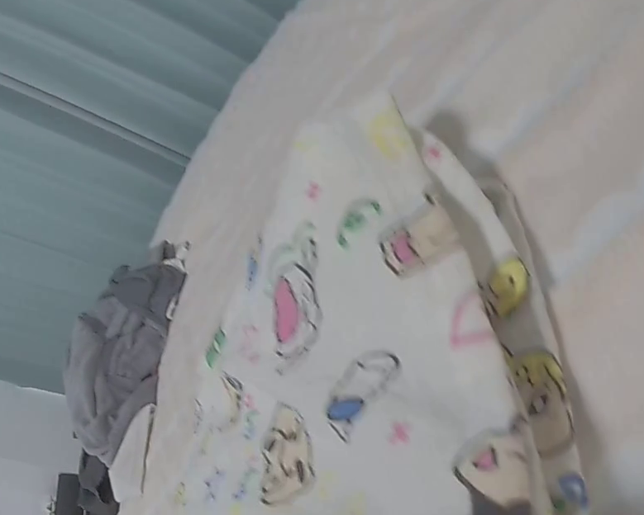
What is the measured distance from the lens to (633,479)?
7.7 centimetres

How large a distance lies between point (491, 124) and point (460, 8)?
144mm

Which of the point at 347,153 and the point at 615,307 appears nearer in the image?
the point at 615,307

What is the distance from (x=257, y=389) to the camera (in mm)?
212

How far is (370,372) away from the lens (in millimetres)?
144

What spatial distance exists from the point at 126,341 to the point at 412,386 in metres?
0.699

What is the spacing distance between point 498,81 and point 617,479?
0.189m

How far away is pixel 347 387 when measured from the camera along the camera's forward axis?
0.496 ft

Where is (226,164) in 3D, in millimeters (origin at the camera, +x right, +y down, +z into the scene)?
(-168, -163, 795)

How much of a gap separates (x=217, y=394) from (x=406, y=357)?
0.598 feet

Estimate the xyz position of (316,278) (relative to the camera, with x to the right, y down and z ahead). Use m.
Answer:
(-0.003, 0.009, 0.185)

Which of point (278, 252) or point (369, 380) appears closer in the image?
point (369, 380)

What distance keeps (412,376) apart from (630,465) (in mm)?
70

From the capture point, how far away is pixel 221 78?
60.12 inches

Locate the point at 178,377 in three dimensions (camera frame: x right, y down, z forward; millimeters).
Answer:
(-187, 143, 548)

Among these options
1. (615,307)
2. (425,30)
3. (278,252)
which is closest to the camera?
(615,307)

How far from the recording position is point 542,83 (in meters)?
0.173

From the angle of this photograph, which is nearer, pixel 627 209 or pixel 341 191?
pixel 627 209

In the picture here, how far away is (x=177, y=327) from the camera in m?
0.662

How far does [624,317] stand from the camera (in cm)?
10.3

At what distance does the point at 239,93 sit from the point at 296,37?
36.6 centimetres

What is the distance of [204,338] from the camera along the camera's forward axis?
490mm

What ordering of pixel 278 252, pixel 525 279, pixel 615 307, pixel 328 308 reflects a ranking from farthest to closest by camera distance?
1. pixel 278 252
2. pixel 328 308
3. pixel 525 279
4. pixel 615 307
